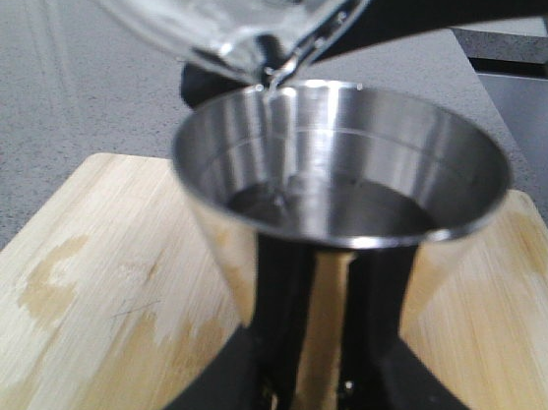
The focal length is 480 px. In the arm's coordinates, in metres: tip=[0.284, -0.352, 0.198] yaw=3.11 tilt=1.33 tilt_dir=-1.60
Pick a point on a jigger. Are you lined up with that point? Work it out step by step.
Jigger: at (339, 212)
Spot straight below the gripper: (313, 335)
Error right in the image ≈ 0.004 m
Error up in the image ≈ -0.002 m
Image right, in the arm's axes = (cos(yaw), sin(yaw)) = (cos(3.11), sin(3.11)) = (-1.000, 0.032)
Image up, in the arm's axes = (-sin(yaw), cos(yaw)) = (-0.032, -1.000)
Move = error right × image right + error up × image up = 0.004 × (-1.000, 0.032) + (-0.002) × (-0.032, -1.000) = (-0.004, 0.002) m
Target = tip + move = (0.284, -0.352) + (-0.004, 0.002) = (0.280, -0.350) m
Length of the move = √((-0.004)² + 0.002²) = 0.004 m
Lined up (within 0.02 m)? 0.004 < 0.02, so yes
